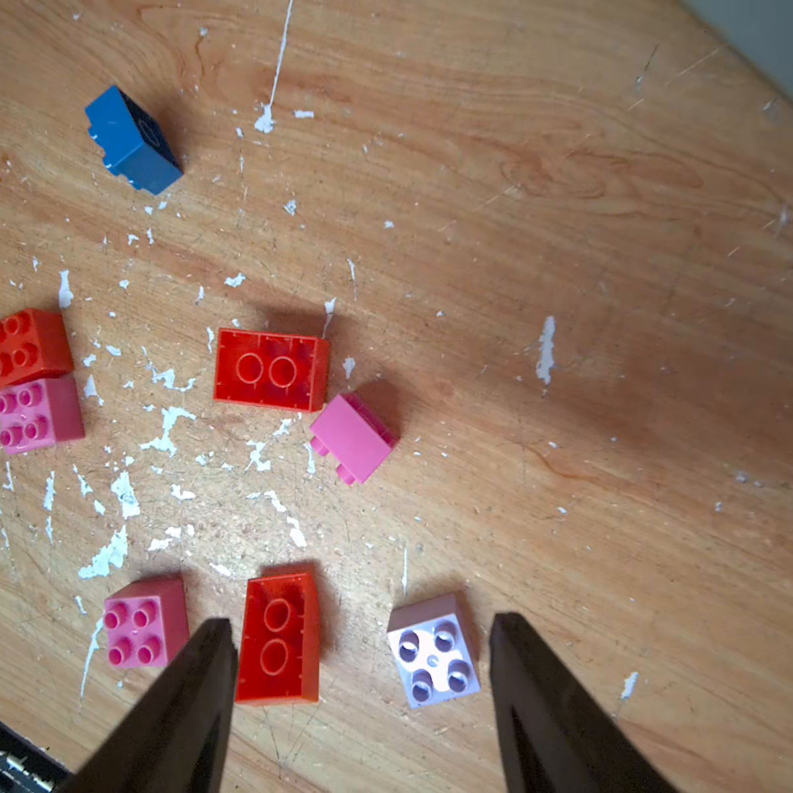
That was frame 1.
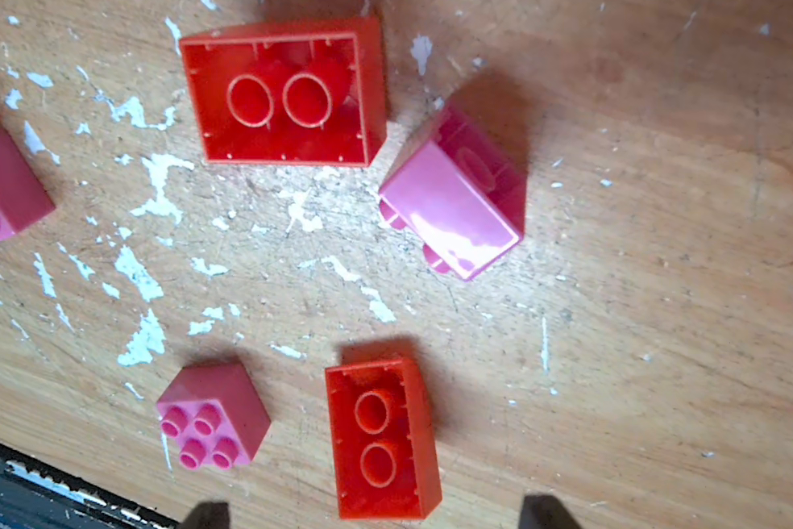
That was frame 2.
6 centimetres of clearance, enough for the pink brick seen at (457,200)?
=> Yes.
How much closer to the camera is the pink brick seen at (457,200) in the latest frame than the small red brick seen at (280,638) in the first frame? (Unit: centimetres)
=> 7.8 centimetres.
